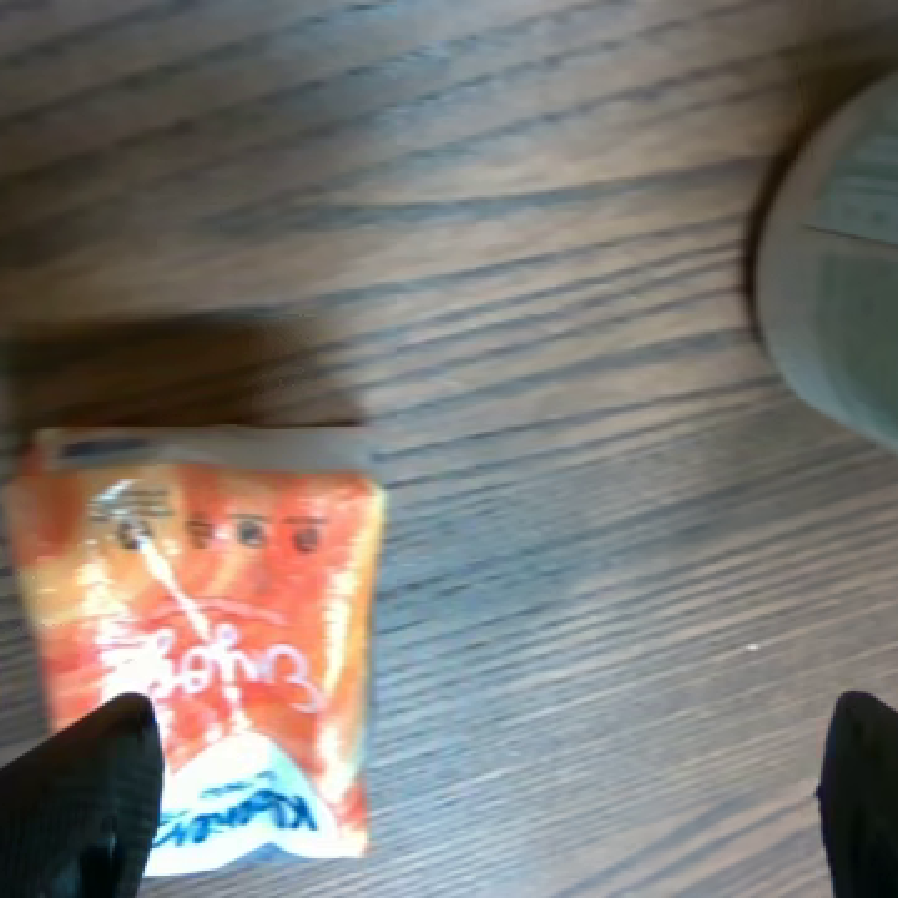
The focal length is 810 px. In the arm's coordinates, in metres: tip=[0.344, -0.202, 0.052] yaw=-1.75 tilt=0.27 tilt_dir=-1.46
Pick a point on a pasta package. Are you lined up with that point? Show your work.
Pasta package: at (195, 535)
Spot straight below the gripper: (391, 514)
Gap right in the picture ≈ -0.031 m
Gap up in the picture ≈ 0.015 m, ignoring height (the point only appears below the landing spot because of the viewpoint)
Picture right, in the arm's axes = (cos(yaw), sin(yaw)) = (cos(-1.75), sin(-1.75)) = (-0.178, -0.984)
Picture up, in the arm's axes = (-sin(yaw), cos(yaw)) = (0.984, -0.178)
Move = gap right * picture right + gap up * picture up = -0.031 * (-0.178, -0.984) + 0.015 * (0.984, -0.178) = (0.020, 0.028) m
New position = tip + move = (0.344, -0.202) + (0.020, 0.028) = (0.364, -0.174) m
Distance to move = sqrt(0.020^2 + 0.028^2) = 0.034 m
Lined up (within 0.02 m)? 0.034 >= 0.02, so no
